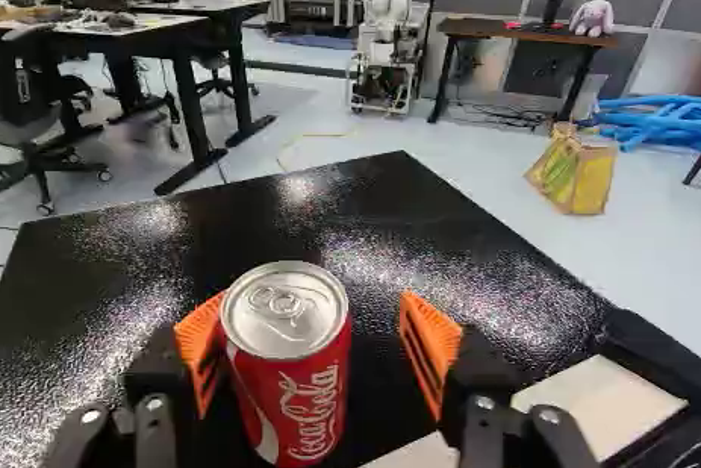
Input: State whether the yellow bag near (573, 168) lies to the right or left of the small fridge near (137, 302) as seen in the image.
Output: Right
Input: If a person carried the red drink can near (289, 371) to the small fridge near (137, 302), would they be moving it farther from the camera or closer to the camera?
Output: Farther
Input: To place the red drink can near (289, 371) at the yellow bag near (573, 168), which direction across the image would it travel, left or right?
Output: Right
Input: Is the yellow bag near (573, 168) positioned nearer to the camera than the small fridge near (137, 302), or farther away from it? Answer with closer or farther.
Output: Farther
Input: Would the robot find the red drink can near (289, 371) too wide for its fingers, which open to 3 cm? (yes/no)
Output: Yes
